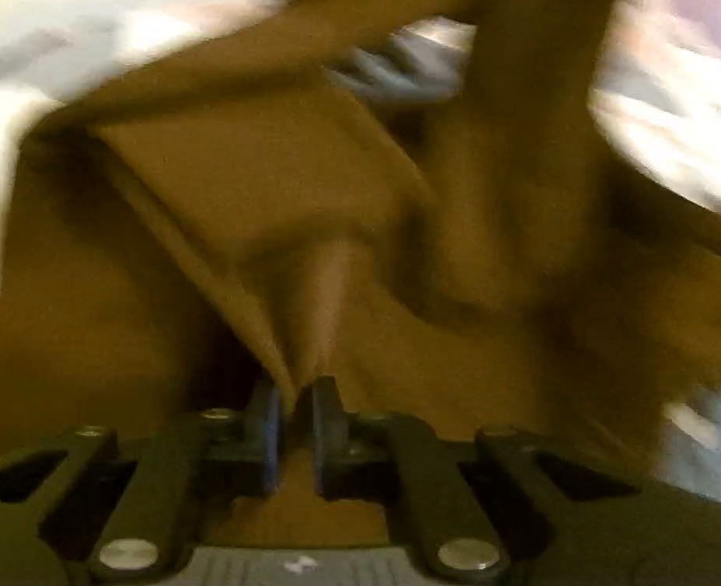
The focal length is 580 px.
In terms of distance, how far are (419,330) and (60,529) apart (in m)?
0.203

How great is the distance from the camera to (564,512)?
6.9 cm

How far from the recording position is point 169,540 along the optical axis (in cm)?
6.3

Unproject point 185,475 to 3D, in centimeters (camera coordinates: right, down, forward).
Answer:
(-2.5, 2.7, 7.9)

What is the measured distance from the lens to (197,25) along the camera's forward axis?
15.38 inches

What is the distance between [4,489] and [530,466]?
81 millimetres

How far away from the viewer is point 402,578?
0.060m

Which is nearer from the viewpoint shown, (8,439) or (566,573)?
(566,573)

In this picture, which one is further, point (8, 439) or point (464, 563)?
point (8, 439)

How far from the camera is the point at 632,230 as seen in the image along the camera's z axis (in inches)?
12.09

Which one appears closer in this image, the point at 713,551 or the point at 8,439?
the point at 713,551

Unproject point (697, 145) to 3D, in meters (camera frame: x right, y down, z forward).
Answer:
(0.518, -0.210, 0.742)

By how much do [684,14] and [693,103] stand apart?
0.913m

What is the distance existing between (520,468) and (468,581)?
0.090 feet

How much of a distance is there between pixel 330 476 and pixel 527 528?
0.037 metres

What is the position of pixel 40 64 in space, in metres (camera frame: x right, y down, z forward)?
(-0.223, -0.159, 0.333)

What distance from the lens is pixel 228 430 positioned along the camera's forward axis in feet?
0.334

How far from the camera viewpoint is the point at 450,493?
0.256 ft

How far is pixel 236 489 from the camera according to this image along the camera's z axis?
0.313ft

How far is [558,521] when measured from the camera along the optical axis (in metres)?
0.068

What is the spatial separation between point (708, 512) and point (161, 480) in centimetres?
7.8
